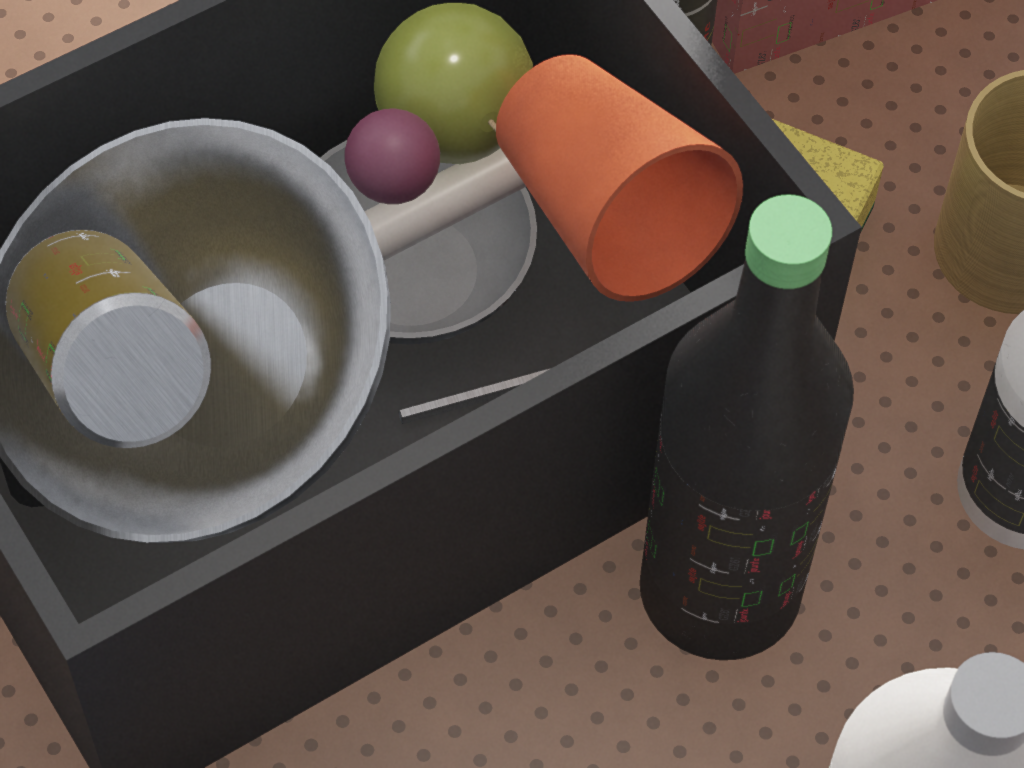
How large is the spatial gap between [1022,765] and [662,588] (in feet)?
1.028

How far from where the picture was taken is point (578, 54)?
4.143 ft

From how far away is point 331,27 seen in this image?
1220 mm

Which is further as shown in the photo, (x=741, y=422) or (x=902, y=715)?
(x=741, y=422)

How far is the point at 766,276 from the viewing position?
3.113ft

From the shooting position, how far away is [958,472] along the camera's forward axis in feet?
4.051

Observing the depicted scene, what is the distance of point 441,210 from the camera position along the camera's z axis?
3.945 ft

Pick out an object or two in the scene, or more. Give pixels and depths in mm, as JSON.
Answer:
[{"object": "bowl", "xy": [257, 311], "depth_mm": 1172}]

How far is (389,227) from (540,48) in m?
0.159

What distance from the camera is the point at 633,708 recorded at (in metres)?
1.173

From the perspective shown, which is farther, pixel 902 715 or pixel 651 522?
pixel 651 522

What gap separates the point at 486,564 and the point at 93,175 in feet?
0.812

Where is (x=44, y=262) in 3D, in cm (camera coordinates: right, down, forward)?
(-20.3, -5.3, 112.1)

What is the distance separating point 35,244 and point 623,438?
278mm

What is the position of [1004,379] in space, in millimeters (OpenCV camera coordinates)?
(215, -2, 1129)

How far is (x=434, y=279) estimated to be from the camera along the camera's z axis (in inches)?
50.35

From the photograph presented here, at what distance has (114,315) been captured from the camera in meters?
1.046

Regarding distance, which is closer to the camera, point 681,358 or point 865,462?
point 681,358
